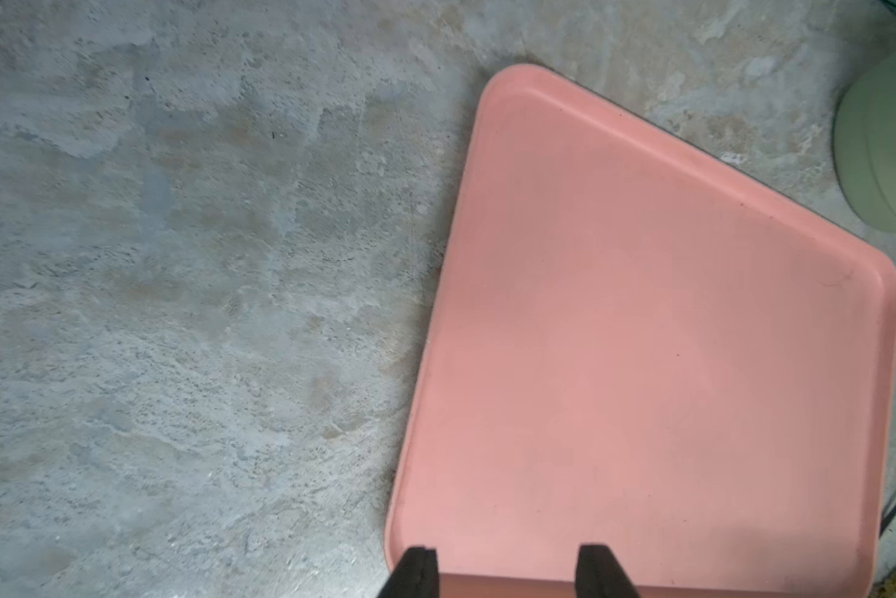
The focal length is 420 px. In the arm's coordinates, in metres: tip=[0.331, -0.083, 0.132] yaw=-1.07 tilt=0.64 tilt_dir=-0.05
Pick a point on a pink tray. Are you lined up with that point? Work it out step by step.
Pink tray: pixel (652, 405)
Spot straight below the gripper: (422, 451)
Error right in the image ≈ 0.142 m
Error up in the image ≈ 0.015 m
Image right, in the arm's axes = (cos(yaw), sin(yaw)) = (cos(-1.07), sin(-1.07)) = (0.480, -0.877)
Image up, in the arm's axes = (-sin(yaw), cos(yaw)) = (0.877, 0.480)
Move = error right × image right + error up × image up = 0.142 × (0.480, -0.877) + 0.015 × (0.877, 0.480) = (0.081, -0.117) m
Target = tip + move = (0.331, -0.083) + (0.081, -0.117) = (0.412, -0.200) m
Distance to move = √(0.081² + (-0.117)²) = 0.142 m
Lined up (within 0.02 m)? 0.142 ≥ 0.02, so no
